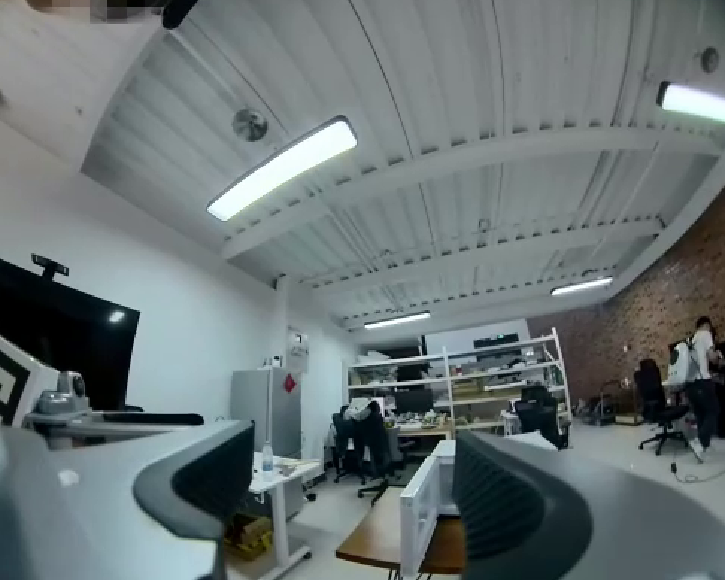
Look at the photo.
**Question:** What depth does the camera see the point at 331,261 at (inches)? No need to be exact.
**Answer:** 131 in

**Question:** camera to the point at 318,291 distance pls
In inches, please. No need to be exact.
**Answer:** 156 in

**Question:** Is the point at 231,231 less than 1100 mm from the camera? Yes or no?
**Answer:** no

